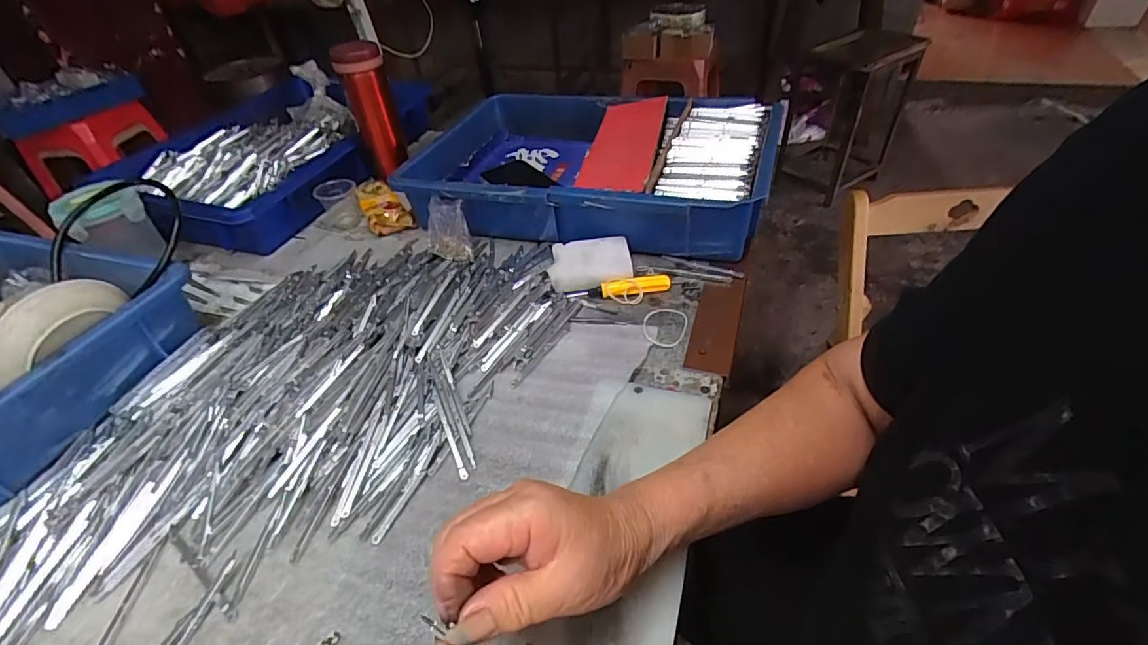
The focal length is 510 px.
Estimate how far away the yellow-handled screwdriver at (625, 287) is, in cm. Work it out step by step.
Opposite edges: (566, 296), (671, 281)
Physical span across the line of sight ≈ 10.8 cm
Span in pixels = √((671 - 566)² + (296 - 281)²) = 106 px
Distance from the camera = focal length · physical span / span in pixels = 510 · 10.8 / 106 = 52.0 cm
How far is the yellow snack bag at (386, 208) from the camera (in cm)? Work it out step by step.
Opposite edges: (372, 179), (395, 233)
Physical span across the line of sight ≈ 7.9 cm
Span in pixels = √((395 - 372)² + (233 - 179)²) = 59 px
Distance from the camera = focal length · physical span / span in pixels = 510 · 7.9 / 59 = 68.3 cm
